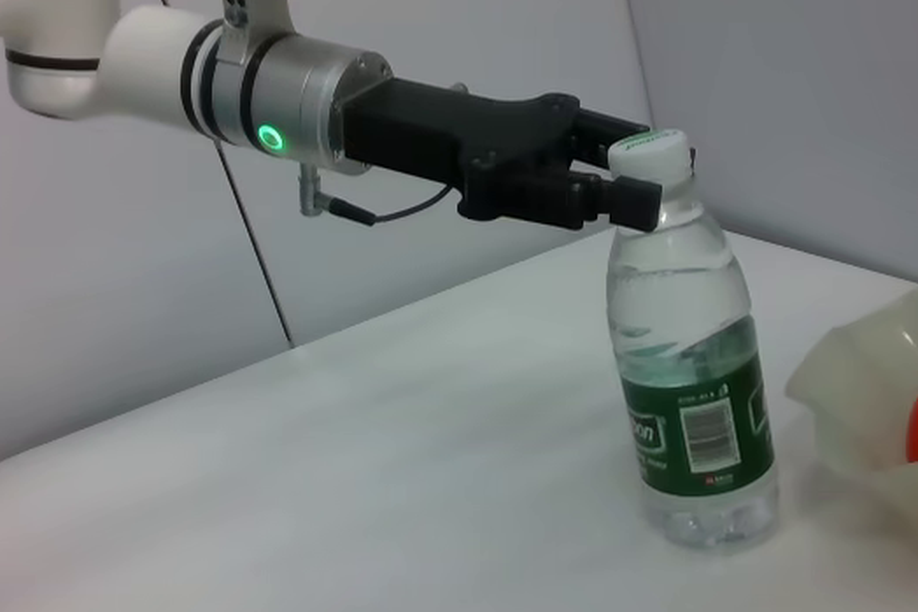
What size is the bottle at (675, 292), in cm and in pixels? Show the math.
True size ≈ 17.9 cm
Edges: (646, 131), (721, 542)
Apparent size = sqrt((721 - 646)^2 + (542 - 131)^2) = 418 px
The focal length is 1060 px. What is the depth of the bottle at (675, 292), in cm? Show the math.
Depth = focal length * true size / apparent size = 1060 * 17.9 / 418 = 45.4 cm
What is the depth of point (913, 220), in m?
0.659
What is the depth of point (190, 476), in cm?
69.5
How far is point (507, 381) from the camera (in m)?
0.701
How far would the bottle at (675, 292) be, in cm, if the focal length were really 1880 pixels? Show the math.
Depth = focal length * true size / apparent size = 1880 * 17.9 / 418 = 80.5 cm
